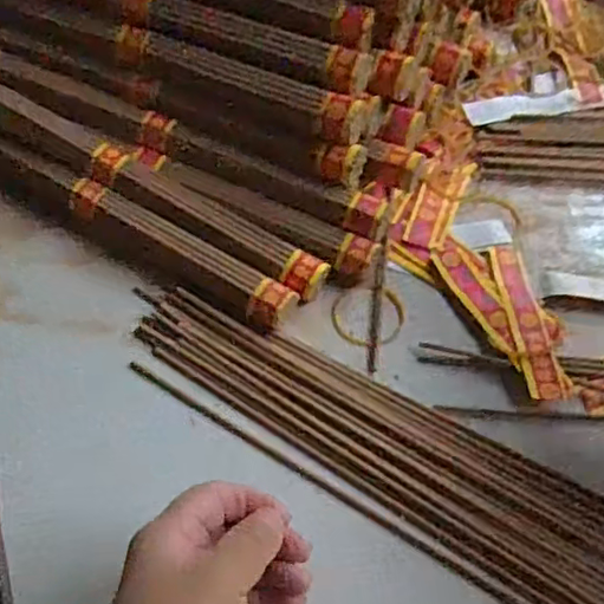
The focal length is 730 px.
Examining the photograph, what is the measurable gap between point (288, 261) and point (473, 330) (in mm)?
117

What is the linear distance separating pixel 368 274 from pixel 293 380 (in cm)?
8.9

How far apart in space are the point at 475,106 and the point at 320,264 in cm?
19.2

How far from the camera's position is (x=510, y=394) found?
425mm

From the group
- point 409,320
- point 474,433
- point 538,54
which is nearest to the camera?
point 474,433

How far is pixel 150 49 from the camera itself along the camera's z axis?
48.9 cm

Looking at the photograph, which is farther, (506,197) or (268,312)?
(506,197)

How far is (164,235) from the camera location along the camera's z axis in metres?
0.46

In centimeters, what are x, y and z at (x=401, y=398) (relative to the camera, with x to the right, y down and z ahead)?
(5.6, 5.7, 42.2)

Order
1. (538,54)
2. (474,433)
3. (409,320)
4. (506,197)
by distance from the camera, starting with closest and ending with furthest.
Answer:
(474,433)
(409,320)
(506,197)
(538,54)

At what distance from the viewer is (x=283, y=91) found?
468mm

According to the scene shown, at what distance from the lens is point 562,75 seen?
0.58m

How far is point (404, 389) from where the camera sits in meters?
0.43

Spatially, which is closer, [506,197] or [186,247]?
[186,247]

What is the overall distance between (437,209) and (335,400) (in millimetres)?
158

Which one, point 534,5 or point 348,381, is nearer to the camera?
point 348,381

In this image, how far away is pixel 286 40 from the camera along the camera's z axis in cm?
46.7

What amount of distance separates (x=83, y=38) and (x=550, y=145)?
0.33m

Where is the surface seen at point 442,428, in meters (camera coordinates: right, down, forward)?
(0.077, 0.072, 0.411)

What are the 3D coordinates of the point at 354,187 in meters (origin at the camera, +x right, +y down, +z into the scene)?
(0.030, -0.068, 0.464)

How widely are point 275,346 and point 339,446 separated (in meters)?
0.07

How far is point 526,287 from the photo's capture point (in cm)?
46.9

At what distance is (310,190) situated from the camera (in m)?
0.47
